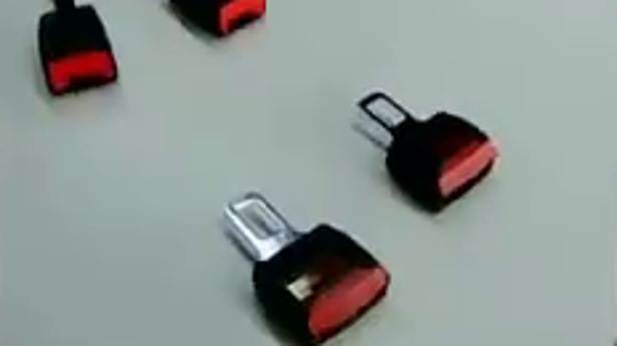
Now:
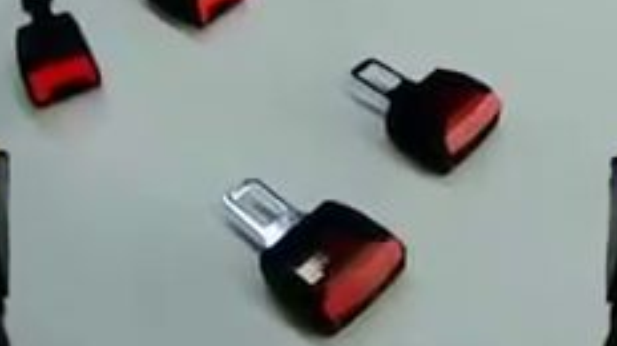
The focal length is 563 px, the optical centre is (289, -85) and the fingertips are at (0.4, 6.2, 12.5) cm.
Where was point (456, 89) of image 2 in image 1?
[455, 133]
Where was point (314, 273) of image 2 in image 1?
[303, 290]
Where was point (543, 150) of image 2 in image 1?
[532, 200]
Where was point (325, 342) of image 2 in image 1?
out of view
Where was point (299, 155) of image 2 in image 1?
[300, 177]
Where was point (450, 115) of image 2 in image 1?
[447, 158]
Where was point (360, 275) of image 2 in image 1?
[345, 297]
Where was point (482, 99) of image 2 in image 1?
[479, 147]
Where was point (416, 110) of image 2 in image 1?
[415, 148]
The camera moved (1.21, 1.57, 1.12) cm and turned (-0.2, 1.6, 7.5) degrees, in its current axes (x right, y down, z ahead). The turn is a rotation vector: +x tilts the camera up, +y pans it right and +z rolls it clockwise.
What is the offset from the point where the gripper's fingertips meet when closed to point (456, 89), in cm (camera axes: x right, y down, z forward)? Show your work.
In image 1: (455, 133)
Lens distortion: too large to triangulate
Depth ~ 27.6 cm
Right of the camera ~ 8.7 cm
Down from the camera ~ 9.1 cm
From the fingertips = (right, down, depth) - fingertips = (8.7, 9.1, 27.6) - (0.4, 6.2, 12.5) = (8.3, 2.9, 15.1) cm
Between the fingers? no
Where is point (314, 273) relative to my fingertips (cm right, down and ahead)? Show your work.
In image 1: (303, 290)
Lens distortion: too large to triangulate
Depth ~ 19.0 cm
Right of the camera ~ 1.0 cm
Down from the camera ~ 14.2 cm
From the fingertips = (right, down, depth) - fingertips = (1.0, 14.2, 19.0) - (0.4, 6.2, 12.5) = (0.6, 8.0, 6.5) cm
Between the fingers? no
